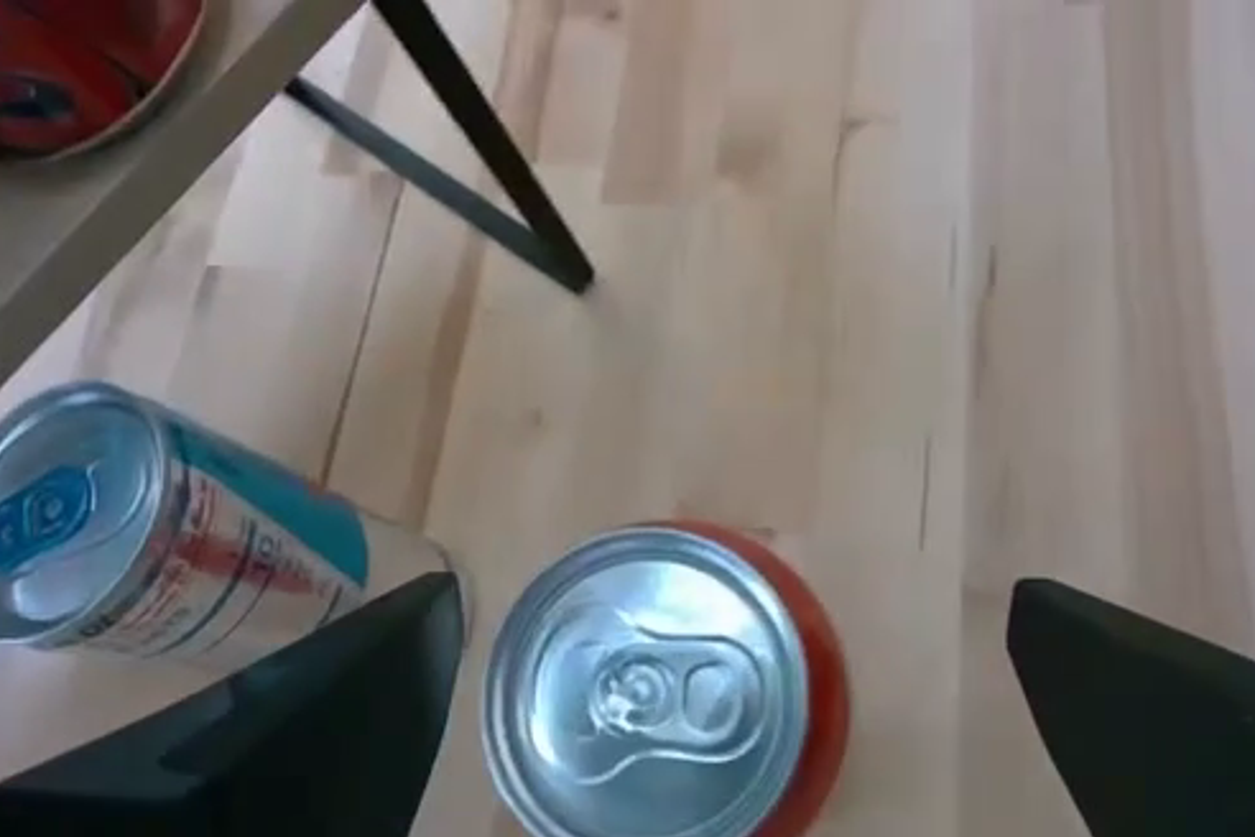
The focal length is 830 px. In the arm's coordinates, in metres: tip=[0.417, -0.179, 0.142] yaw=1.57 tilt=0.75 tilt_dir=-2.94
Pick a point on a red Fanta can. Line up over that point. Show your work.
Red Fanta can: at (661, 710)
Going straight down, the gripper lands at: (752, 636)
Error right in the image ~ -0.014 m
Error up in the image ~ -0.010 m
Image right, in the arm's axes = (cos(yaw), sin(yaw)) = (cos(1.57), sin(1.57)) = (0.001, 1.000)
Image up, in the arm's axes = (-sin(yaw), cos(yaw)) = (-1.000, 0.001)
Move = error right * image right + error up * image up = -0.014 * (0.001, 1.000) + (-0.010) * (-1.000, 0.001) = (0.010, -0.014) m
Goal = tip + move = (0.417, -0.179) + (0.010, -0.014) = (0.427, -0.193) m
Length of the move = sqrt(0.010**2 + (-0.014)**2) = 0.017 m
Lined up already (within 0.02 m)? 0.017 < 0.02, so yes
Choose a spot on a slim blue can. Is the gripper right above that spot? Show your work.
Slim blue can: at (123, 532)
Going straight down, the gripper lands at: (752, 636)
Error right in the image ~ -0.112 m
Error up in the image ~ 0.021 m
Image right, in the arm's axes = (cos(yaw), sin(yaw)) = (cos(1.57), sin(1.57)) = (0.001, 1.000)
Image up, in the arm's axes = (-sin(yaw), cos(yaw)) = (-1.000, 0.001)
Move = error right * image right + error up * image up = -0.112 * (0.001, 1.000) + 0.021 * (-1.000, 0.001) = (-0.021, -0.112) m
Goal = tip + move = (0.417, -0.179) + (-0.021, -0.112) = (0.396, -0.291) m
Length of the move = sqrt((-0.021)**2 + (-0.112)**2) = 0.114 m
Lined up (within 0.02 m)? 0.114 >= 0.02, so no
